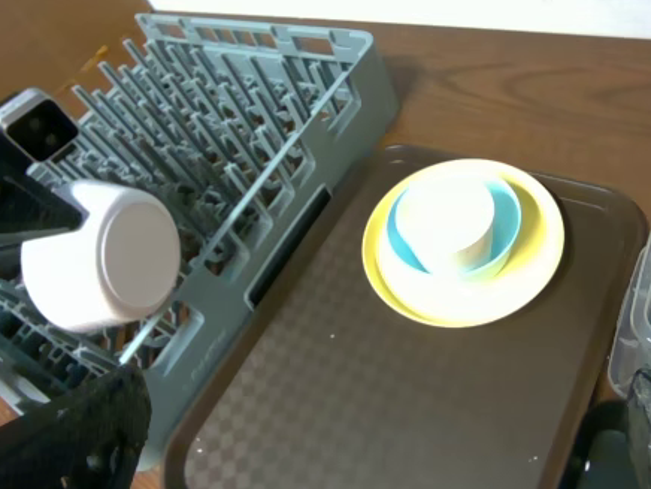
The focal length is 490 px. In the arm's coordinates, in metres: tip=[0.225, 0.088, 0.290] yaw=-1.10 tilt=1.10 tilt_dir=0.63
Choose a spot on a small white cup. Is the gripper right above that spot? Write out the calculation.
Small white cup: at (102, 269)
Where the gripper would land: below the image
Gap right in the image ≈ -0.228 m
Gap up in the image ≈ 0.142 m
Image right, in the arm's axes = (cos(yaw), sin(yaw)) = (cos(-1.10), sin(-1.10)) = (0.454, -0.891)
Image up, in the arm's axes = (-sin(yaw), cos(yaw)) = (0.891, 0.454)
Move = gap right × image right + gap up × image up = -0.228 × (0.454, -0.891) + 0.142 × (0.891, 0.454) = (0.023, 0.268) m
Target = tip + move = (0.225, 0.088) + (0.023, 0.268) = (0.248, 0.356) m
Length of the move = √(0.023² + 0.268²) = 0.269 m
Lined up (within 0.02 m)? 0.269 ≥ 0.02, so no
